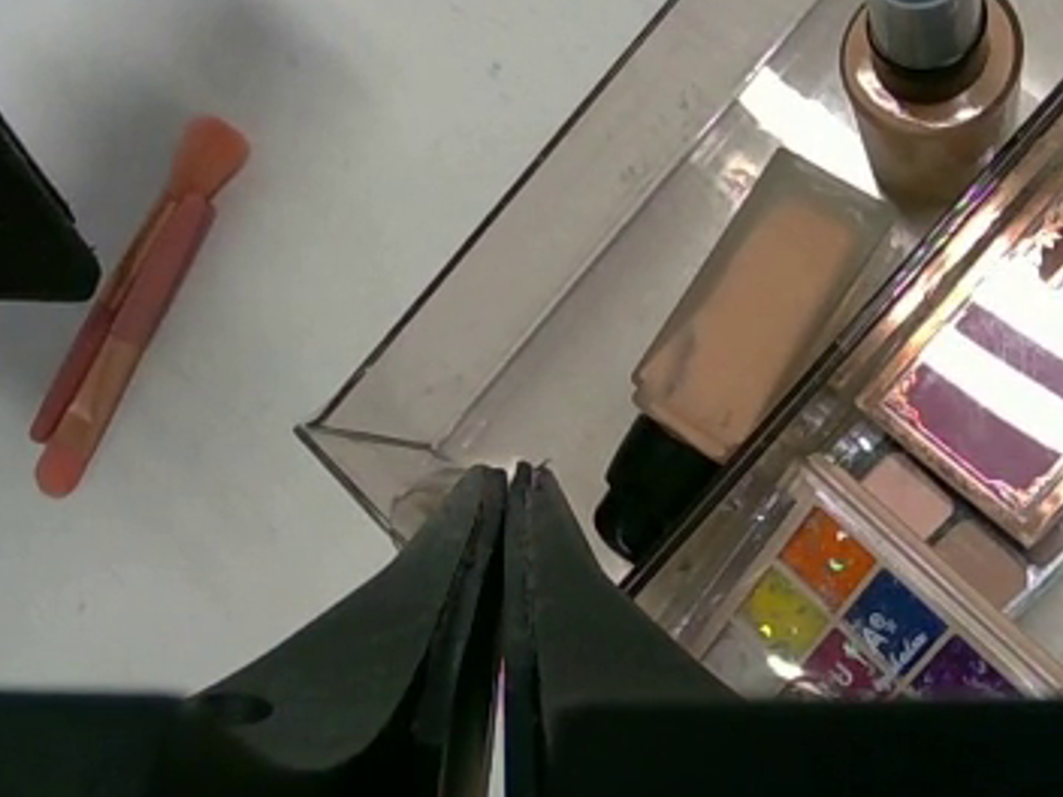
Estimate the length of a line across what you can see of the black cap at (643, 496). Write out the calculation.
Physical size ≈ 3.0 cm
Opposite edges: (611, 545), (680, 442)
Size in pixels = sqrt((680 - 611)^2 + (545 - 442)^2) = 124 px
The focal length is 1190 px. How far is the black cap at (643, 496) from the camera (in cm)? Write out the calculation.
Depth = focal length * physical size / size in pixels = 1190 * 3.0 / 124 = 28.8 cm
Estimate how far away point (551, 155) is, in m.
0.263
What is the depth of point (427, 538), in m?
0.117
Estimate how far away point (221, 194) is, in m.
0.368
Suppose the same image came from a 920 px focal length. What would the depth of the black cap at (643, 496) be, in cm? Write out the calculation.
Depth = focal length * physical size / size in pixels = 920 * 3.0 / 124 = 22.3 cm
